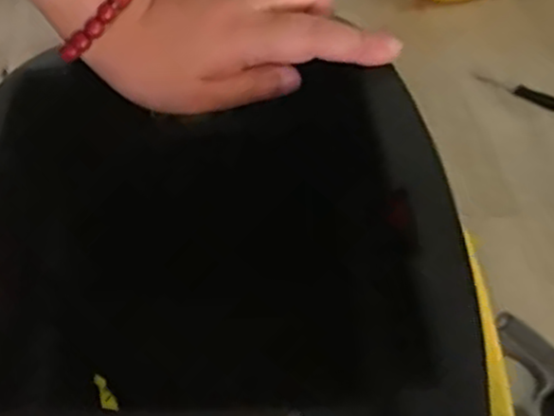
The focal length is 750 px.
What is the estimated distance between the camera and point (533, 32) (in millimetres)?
1683

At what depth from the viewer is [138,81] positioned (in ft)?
1.262

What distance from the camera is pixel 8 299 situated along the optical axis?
1.216 feet

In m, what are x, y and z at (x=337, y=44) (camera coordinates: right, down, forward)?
(0.027, -0.080, 0.376)

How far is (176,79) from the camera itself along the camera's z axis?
38.1cm

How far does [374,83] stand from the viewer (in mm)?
380

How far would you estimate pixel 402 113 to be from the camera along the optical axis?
1.204ft

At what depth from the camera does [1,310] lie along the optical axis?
0.367 m

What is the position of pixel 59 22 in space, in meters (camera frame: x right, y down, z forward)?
(-0.113, -0.097, 0.370)

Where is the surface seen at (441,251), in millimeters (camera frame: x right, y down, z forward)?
(59, 16, 308)

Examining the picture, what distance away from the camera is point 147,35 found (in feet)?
1.241

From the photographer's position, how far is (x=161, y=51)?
37.8 cm
